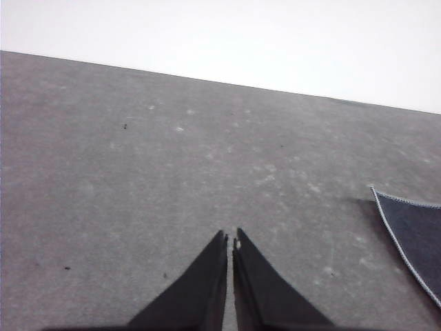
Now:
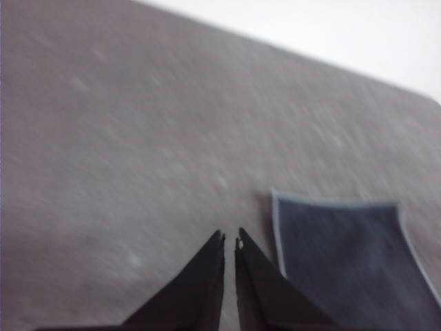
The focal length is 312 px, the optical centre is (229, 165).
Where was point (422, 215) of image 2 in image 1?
out of view
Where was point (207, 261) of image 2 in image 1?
on the gripper
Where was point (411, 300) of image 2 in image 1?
out of view
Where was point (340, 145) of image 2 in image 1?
[430, 163]
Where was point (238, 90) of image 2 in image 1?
[311, 128]
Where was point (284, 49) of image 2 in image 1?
[346, 101]
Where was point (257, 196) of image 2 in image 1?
[353, 200]
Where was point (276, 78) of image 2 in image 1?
[345, 119]
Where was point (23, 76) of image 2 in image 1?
[141, 127]
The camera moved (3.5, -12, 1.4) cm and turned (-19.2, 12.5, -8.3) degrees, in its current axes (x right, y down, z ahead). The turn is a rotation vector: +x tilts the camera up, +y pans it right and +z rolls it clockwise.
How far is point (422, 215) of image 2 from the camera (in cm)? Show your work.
In image 1: out of view, so can't triangulate
Depth by eye ≈ 55.6 cm
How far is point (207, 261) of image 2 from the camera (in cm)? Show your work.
In image 1: it moves with the camera, so can't triangulate
Depth by eye ≈ 9.8 cm
